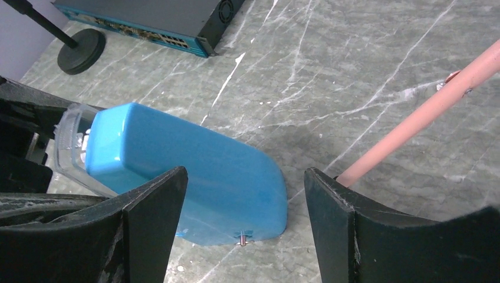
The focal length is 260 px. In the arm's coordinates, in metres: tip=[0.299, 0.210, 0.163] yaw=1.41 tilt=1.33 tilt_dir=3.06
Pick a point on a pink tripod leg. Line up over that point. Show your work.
Pink tripod leg: at (483, 68)
Spot straight below the gripper: (294, 214)
Offset right in the picture ≈ 0.140 m
Offset up in the picture ≈ 0.053 m
Picture right, in the arm's axes = (cos(yaw), sin(yaw)) = (cos(1.41), sin(1.41)) = (0.160, 0.987)
Picture up, in the arm's axes = (-sin(yaw), cos(yaw)) = (-0.987, 0.160)
Move = offset right × picture right + offset up × picture up = 0.140 × (0.160, 0.987) + 0.053 × (-0.987, 0.160) = (-0.030, 0.147) m
Target = tip + move = (0.299, 0.210) + (-0.030, 0.147) = (0.269, 0.357) m
Length of the move = √((-0.030)² + 0.147²) = 0.150 m
Lined up before the move (within 0.02 m)? 0.150 ≥ 0.02, so no
